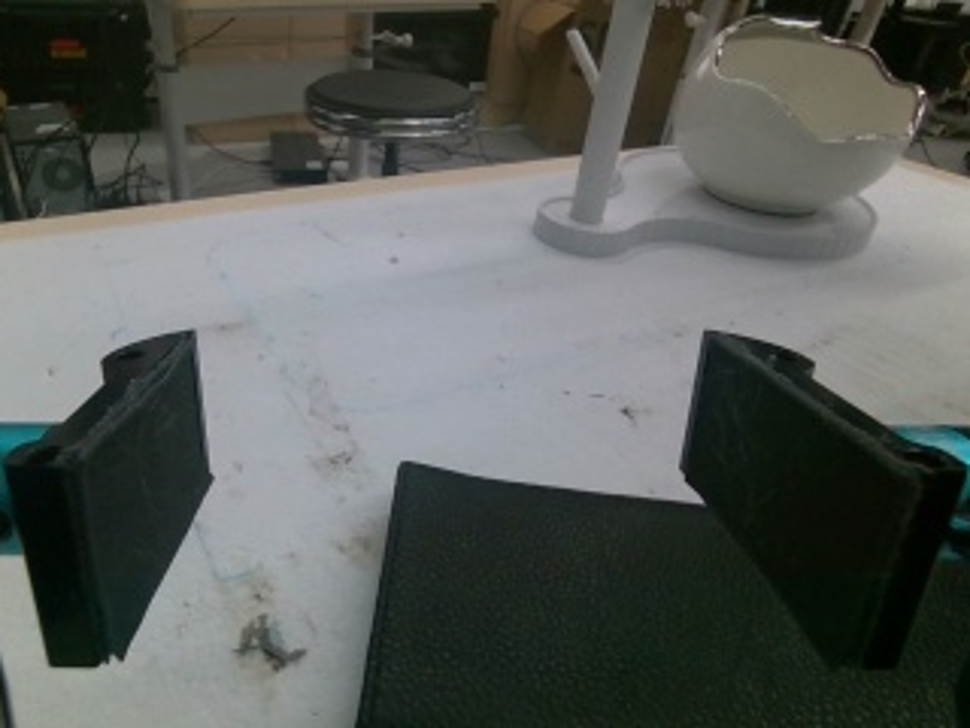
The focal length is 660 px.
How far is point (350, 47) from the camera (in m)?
2.014
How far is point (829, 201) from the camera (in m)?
0.409
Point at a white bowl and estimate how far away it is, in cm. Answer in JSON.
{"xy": [832, 113], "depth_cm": 43.6}
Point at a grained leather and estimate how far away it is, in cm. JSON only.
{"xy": [577, 611], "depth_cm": 17.2}
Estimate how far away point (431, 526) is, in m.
0.191
